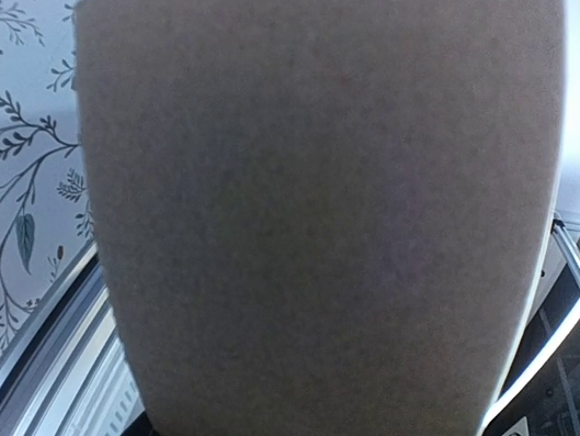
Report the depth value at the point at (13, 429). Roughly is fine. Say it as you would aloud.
One hundred fifty-two millimetres.

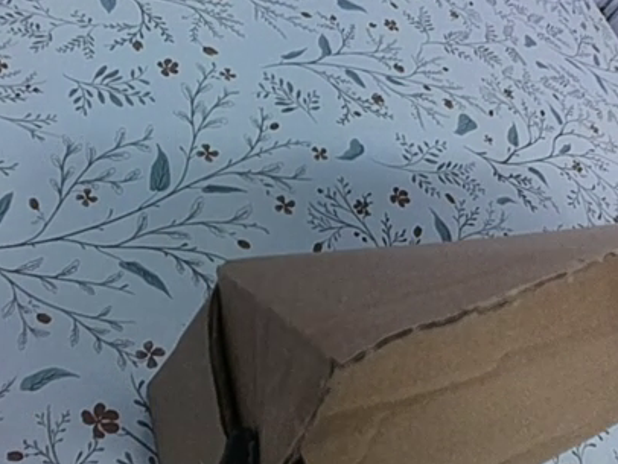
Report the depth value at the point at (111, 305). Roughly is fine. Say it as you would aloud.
Two hundred seventy-five millimetres.

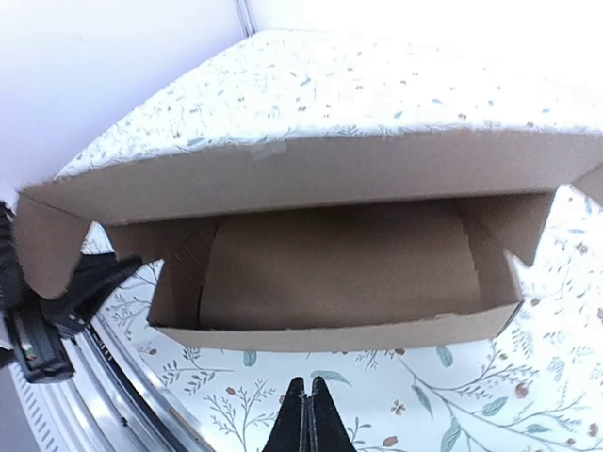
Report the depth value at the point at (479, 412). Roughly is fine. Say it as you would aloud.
One hundred eighty-three millimetres.

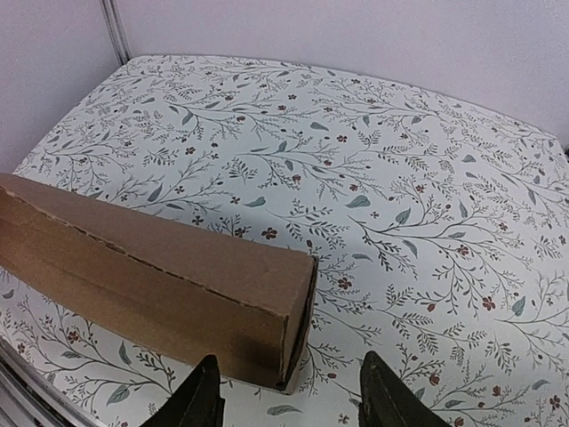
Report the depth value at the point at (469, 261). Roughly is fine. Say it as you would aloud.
Three hundred twenty-six millimetres.

